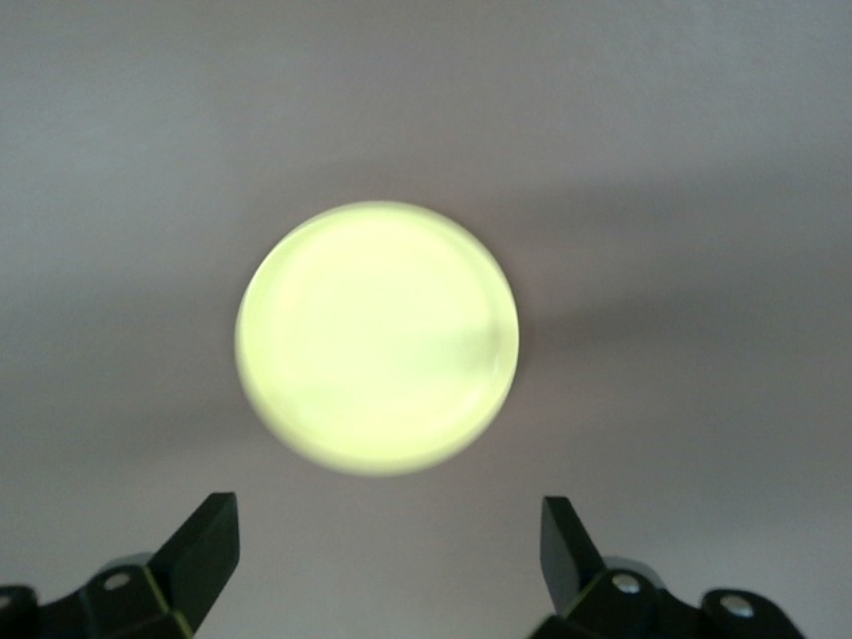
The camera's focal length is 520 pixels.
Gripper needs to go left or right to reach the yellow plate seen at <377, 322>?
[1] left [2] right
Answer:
[1] left
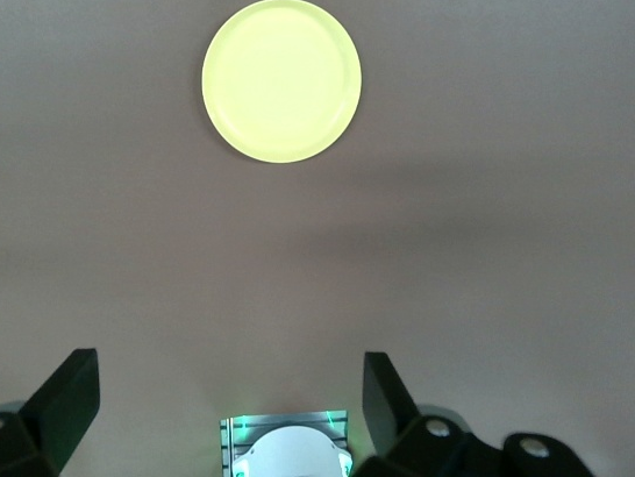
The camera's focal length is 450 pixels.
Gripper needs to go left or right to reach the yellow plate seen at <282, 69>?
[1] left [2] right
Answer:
[2] right
